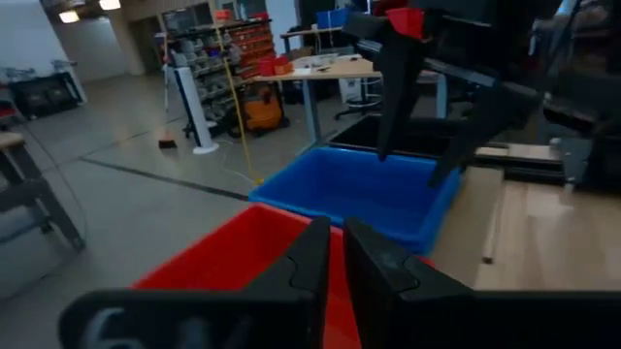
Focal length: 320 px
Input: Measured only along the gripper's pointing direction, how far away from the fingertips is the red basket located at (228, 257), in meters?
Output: 0.110 meters
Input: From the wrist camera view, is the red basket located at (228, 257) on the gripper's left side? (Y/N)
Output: Y
